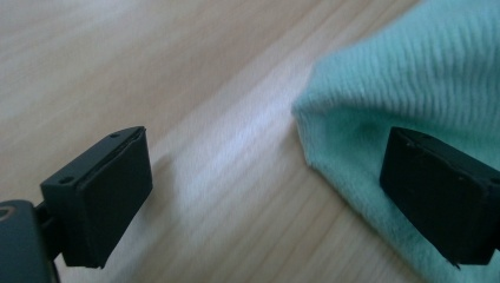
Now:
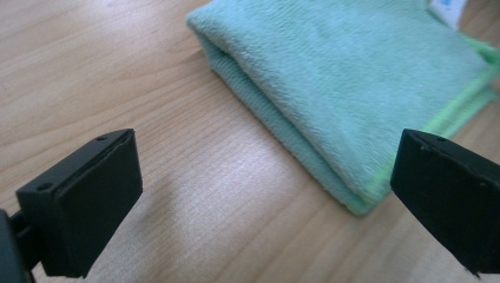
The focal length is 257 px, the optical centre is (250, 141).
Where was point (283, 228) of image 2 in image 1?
[197, 128]
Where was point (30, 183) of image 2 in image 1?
on the gripper
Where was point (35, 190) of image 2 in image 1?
on the gripper
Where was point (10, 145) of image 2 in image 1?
out of view
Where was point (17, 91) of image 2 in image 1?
out of view
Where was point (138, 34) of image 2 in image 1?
out of view
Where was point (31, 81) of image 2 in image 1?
out of view
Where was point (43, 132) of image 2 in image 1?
out of view
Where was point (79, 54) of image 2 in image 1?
out of view
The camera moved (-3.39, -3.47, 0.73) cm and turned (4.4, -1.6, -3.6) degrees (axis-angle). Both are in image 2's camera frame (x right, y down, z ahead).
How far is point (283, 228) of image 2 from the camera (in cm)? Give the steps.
Same point in image 1: (197, 128)
Lens distortion: small
Corrected for the turn = (197, 128) rotated by (-4.4, 1.6, 3.6) degrees = (205, 145)
Parallax in y = 145 - 228 = -83 px
Pixels from centre = 145 - 141 = 4 px
Depth = (focal length * move down - pixels from centre * move ahead) / parallax = (257 * (-3.47) - 4 * 0.73) / (-83) = (-891.79 - 2.92) / (-83) = -894.71 / (-83) = 10.8 cm
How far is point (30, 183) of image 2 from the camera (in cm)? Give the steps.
Same point in image 1: it moves with the camera, so can't triangulate
Depth: about 5.5 cm
